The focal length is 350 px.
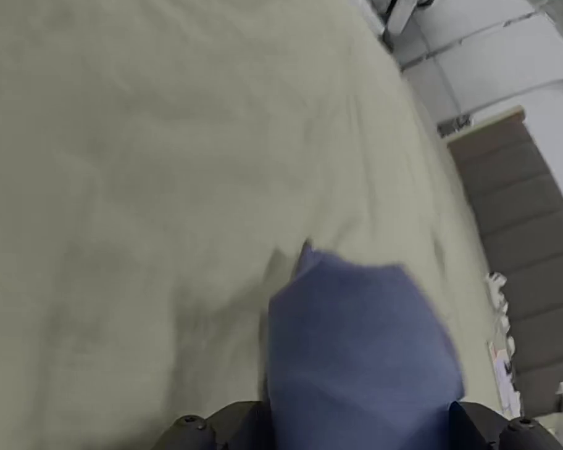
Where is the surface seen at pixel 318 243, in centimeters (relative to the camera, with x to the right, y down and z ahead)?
(2.2, 1.2, 21.5)

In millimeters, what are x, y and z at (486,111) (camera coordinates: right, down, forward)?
(1723, -1039, 2580)

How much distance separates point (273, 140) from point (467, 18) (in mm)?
4030

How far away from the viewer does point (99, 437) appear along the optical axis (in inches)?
3.12

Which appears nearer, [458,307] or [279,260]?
[279,260]

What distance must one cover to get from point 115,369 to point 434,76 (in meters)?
3.58

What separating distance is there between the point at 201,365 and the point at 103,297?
42 mm

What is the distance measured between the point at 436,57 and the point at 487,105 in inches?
37.49

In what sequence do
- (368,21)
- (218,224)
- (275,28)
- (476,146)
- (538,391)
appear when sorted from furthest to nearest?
(368,21) → (476,146) → (538,391) → (275,28) → (218,224)

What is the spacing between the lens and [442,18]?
10.655ft

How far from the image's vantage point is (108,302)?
0.10m

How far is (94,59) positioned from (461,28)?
400.6 cm

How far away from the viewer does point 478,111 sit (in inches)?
99.60

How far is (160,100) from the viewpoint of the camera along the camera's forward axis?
15.2cm

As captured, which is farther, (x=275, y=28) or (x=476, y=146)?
(x=476, y=146)

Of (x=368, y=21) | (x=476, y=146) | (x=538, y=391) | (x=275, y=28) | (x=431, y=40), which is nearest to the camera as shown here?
(x=275, y=28)

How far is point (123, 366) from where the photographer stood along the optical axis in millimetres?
96

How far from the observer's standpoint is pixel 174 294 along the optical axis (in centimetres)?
12.1

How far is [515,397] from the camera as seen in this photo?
0.66 meters

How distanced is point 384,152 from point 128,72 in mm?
356

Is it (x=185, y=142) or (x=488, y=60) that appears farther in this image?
(x=488, y=60)

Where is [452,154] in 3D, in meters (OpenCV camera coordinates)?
(0.679, -0.300, 1.282)

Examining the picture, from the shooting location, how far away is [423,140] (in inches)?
31.07
